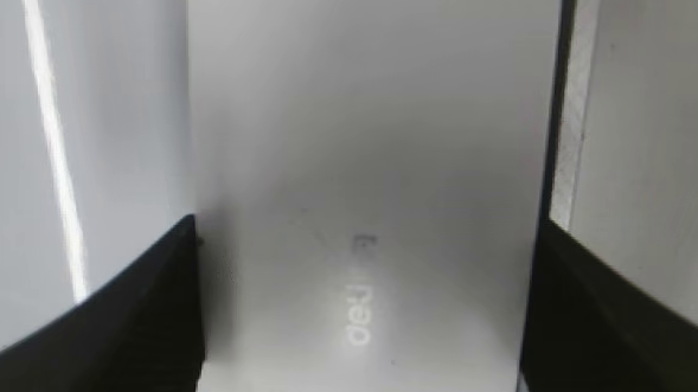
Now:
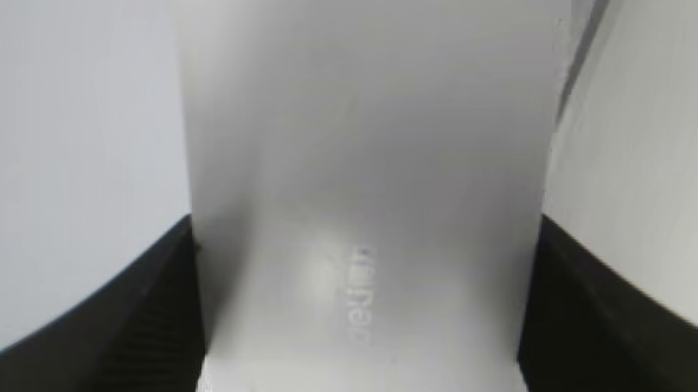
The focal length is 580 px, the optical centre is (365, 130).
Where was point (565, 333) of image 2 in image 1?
on the gripper
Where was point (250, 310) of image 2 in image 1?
moved
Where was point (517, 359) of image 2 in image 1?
on the gripper
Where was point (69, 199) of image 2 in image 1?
out of view
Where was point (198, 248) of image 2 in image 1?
on the gripper
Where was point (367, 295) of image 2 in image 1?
moved
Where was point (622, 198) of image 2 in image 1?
out of view
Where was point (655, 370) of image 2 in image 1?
on the gripper
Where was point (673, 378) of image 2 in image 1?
on the gripper
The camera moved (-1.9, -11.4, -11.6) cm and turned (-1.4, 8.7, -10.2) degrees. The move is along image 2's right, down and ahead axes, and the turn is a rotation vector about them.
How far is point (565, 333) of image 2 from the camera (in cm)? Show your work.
Match in image 1: it moves with the camera, so can't triangulate
Depth by eye ≈ 8.9 cm
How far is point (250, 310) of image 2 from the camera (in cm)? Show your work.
Match in image 1: it moved, so can't triangulate
Depth by eye ≈ 11.6 cm
